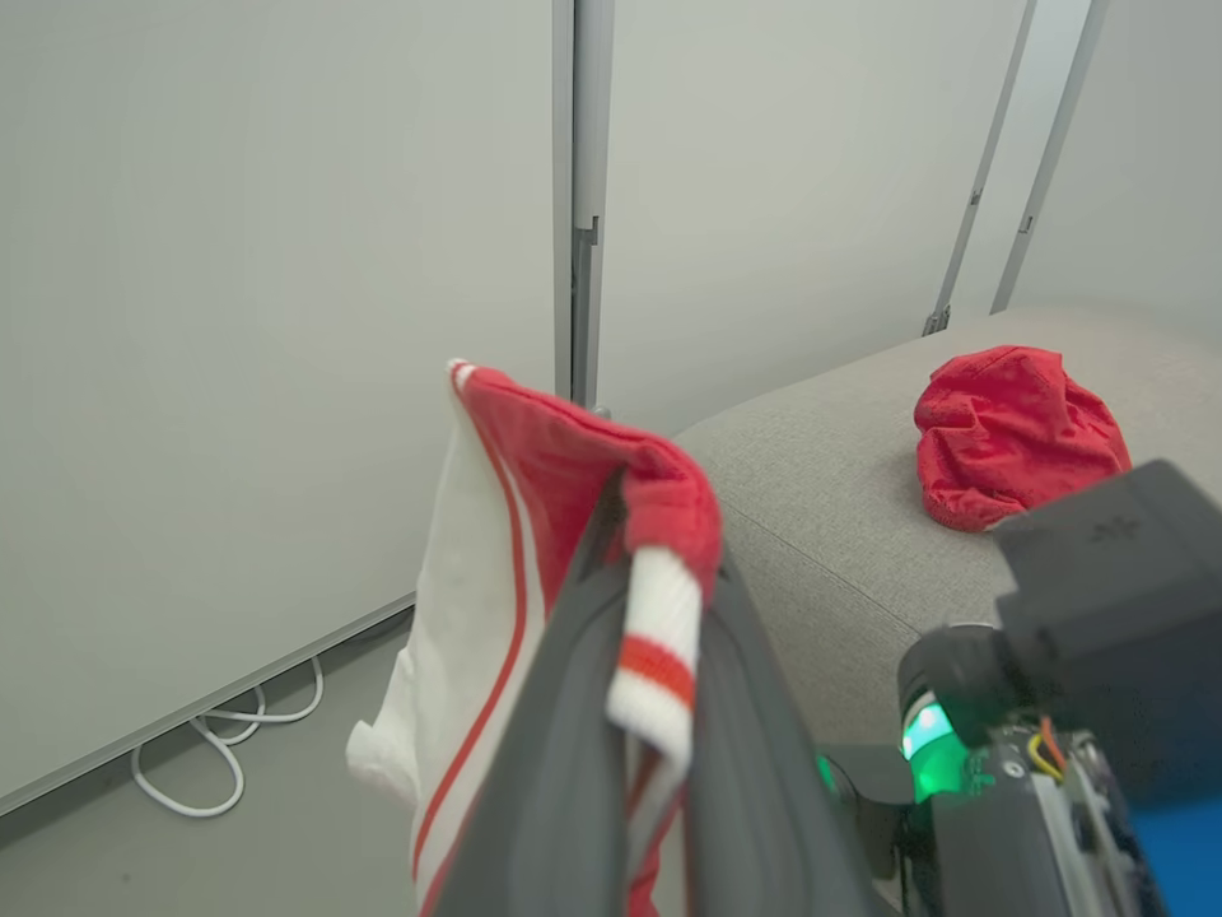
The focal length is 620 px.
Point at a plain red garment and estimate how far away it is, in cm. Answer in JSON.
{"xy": [1020, 443], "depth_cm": 45.8}
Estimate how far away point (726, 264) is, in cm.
92.8
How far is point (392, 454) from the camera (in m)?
0.667
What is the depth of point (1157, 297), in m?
1.198
